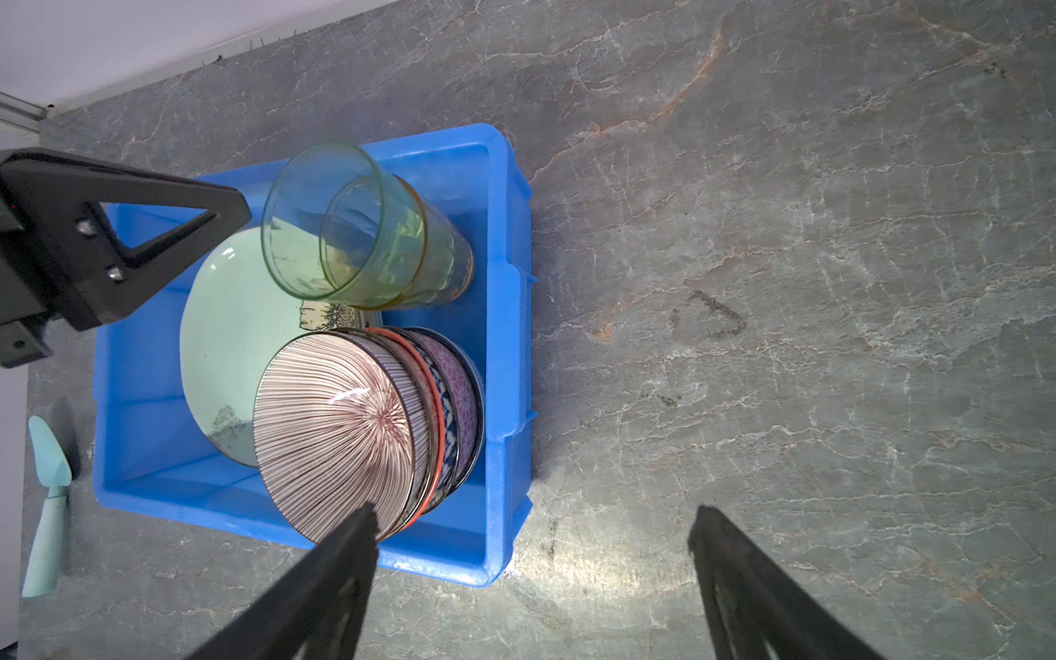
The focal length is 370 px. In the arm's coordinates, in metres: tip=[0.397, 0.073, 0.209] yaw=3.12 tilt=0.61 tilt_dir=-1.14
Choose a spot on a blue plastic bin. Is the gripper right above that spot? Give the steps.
Blue plastic bin: pixel (509, 229)
Where the gripper would land: (606, 408)
Offset right in the image ≈ -0.045 m
Offset up in the image ≈ 0.108 m
Image right, in the arm's axes = (cos(yaw), sin(yaw)) = (cos(3.12), sin(3.12)) = (-1.000, 0.022)
Image up, in the arm's axes = (-sin(yaw), cos(yaw)) = (-0.022, -1.000)
Move = offset right × image right + offset up × image up = -0.045 × (-1.000, 0.022) + 0.108 × (-0.022, -1.000) = (0.043, -0.109) m
Goal = tip + move = (0.397, 0.073) + (0.043, -0.109) = (0.440, -0.036) m
Length of the move = √(0.043² + (-0.109)²) = 0.117 m
Lined up (within 0.02 m)? 0.117 ≥ 0.02, so no
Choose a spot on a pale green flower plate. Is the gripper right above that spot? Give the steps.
Pale green flower plate: pixel (240, 308)
Where the gripper would land: (606, 408)
Offset right in the image ≈ -0.334 m
Offset up in the image ≈ 0.079 m
Image right, in the arm's axes = (cos(yaw), sin(yaw)) = (cos(3.12), sin(3.12)) = (-1.000, 0.022)
Image up, in the arm's axes = (-sin(yaw), cos(yaw)) = (-0.022, -1.000)
Move = offset right × image right + offset up × image up = -0.334 × (-1.000, 0.022) + 0.079 × (-0.022, -1.000) = (0.332, -0.086) m
Goal = tip + move = (0.397, 0.073) + (0.332, -0.086) = (0.729, -0.013) m
Length of the move = √(0.332² + (-0.086)²) = 0.343 m
Lined up (within 0.02 m)? 0.343 ≥ 0.02, so no
